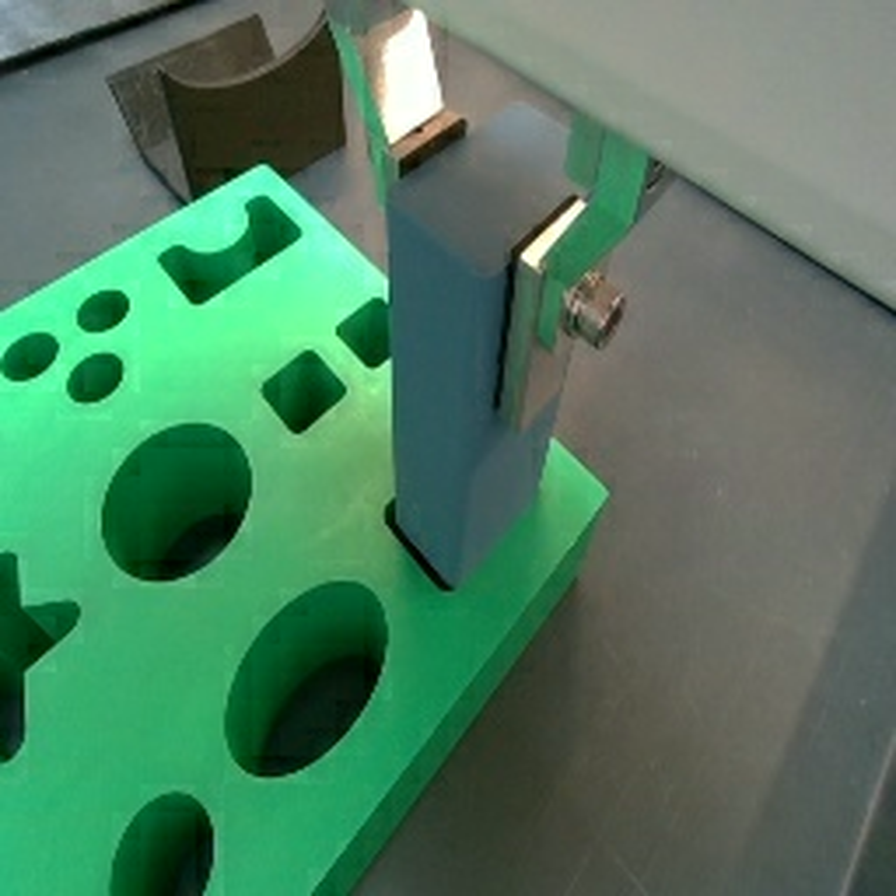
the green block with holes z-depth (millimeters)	174
